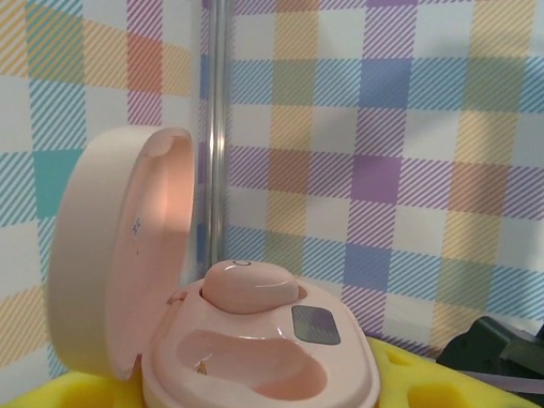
**How much distance separates the camera from the pink oval charging case at pixel (263, 380)?
1: 98 mm
2: 67 mm
3: 143 mm**
2

**If I drew a straight line from the pink oval charging case at pixel (263, 380) to the point at (369, 304), how long would it be?
1: 4210 mm
2: 2445 mm
3: 825 mm
4: 1420 mm**
3

**Guess how far the point at (296, 391) is from the lens.
1: 89 mm
2: 45 mm
3: 32 mm
4: 64 mm**
4

**Which is nearer in depth, the point at (484, 348) or the point at (271, 275)?
1: the point at (271, 275)
2: the point at (484, 348)**
1

**Which is closer to the camera if you compare the point at (369, 304) and the point at (259, 386)?
1: the point at (369, 304)
2: the point at (259, 386)**
2

